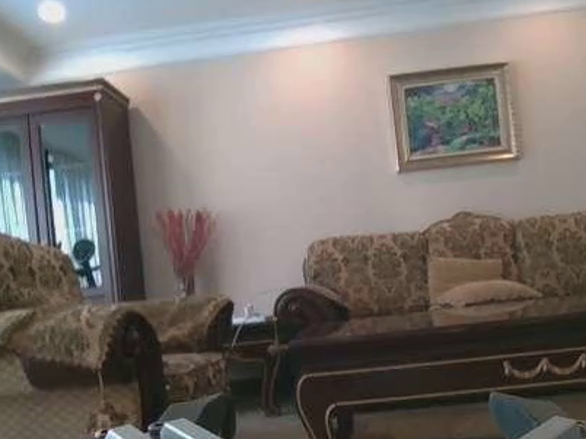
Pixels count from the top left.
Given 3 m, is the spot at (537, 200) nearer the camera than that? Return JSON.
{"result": false}
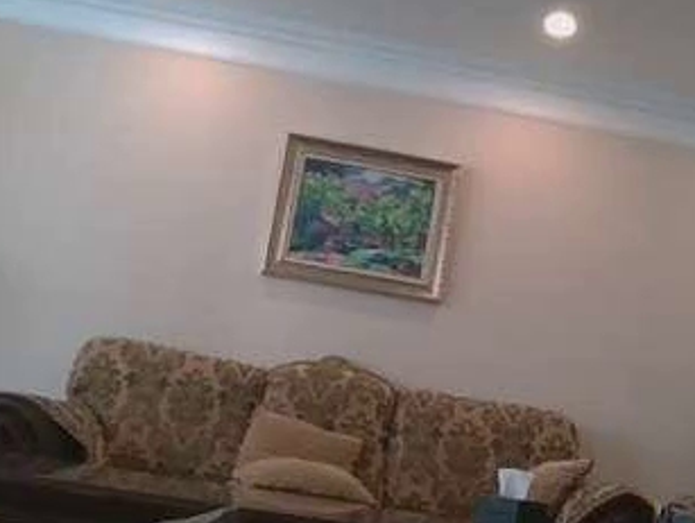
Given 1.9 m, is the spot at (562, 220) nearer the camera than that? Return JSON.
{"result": false}
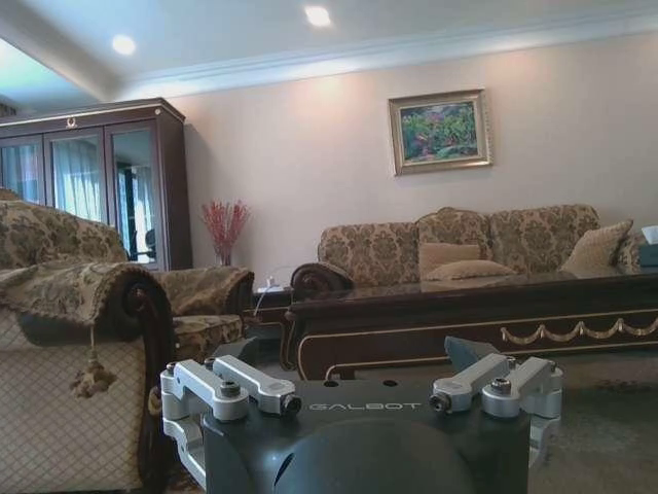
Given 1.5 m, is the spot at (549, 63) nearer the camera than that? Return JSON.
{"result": false}
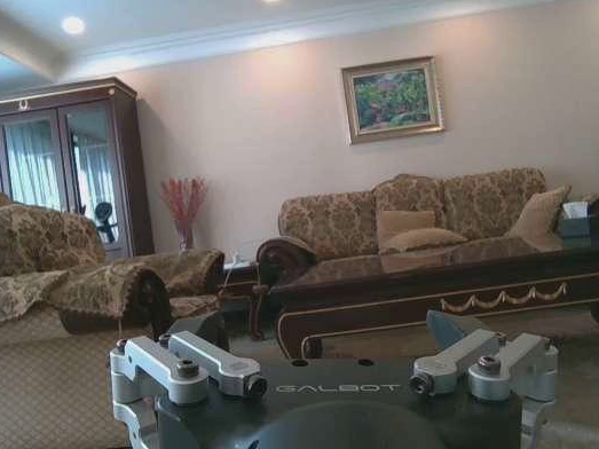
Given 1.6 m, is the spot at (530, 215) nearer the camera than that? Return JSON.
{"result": false}
